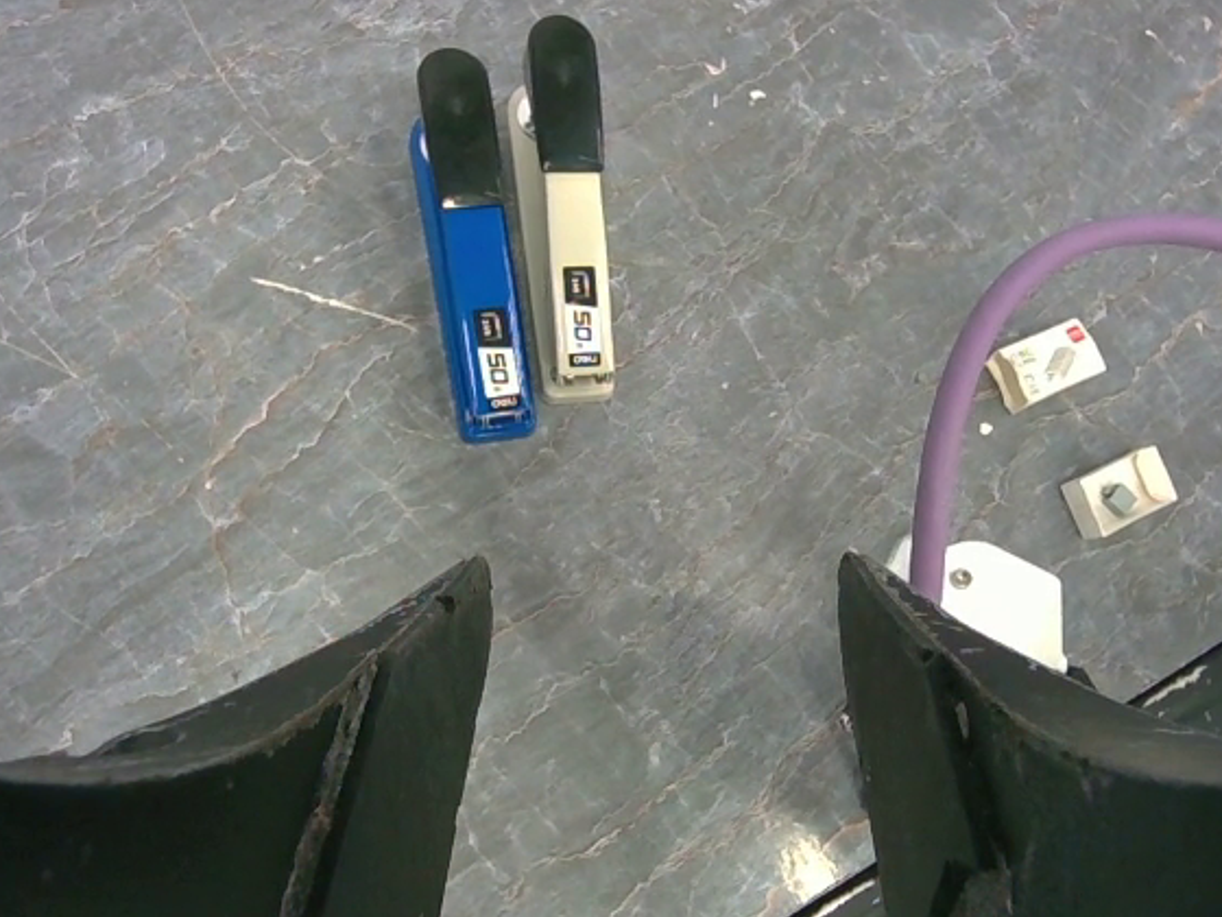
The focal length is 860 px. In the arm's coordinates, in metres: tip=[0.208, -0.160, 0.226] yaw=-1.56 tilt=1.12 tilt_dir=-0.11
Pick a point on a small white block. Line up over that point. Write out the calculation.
Small white block: at (1100, 511)
Spot straight below the gripper: (540, 637)
Offset right in the picture ~ 0.276 m
Offset up in the picture ~ 0.062 m
Picture right, in the arm's axes = (cos(yaw), sin(yaw)) = (cos(-1.56), sin(-1.56)) = (0.011, -1.000)
Picture up, in the arm's axes = (-sin(yaw), cos(yaw)) = (1.000, 0.011)
Move = offset right * picture right + offset up * picture up = 0.276 * (0.011, -1.000) + 0.062 * (1.000, 0.011) = (0.065, -0.275) m
New position = tip + move = (0.208, -0.160) + (0.065, -0.275) = (0.273, -0.435) m
Length of the move = sqrt(0.065**2 + (-0.275)**2) = 0.283 m
Lined up before the move (within 0.02 m)? 0.283 >= 0.02, so no
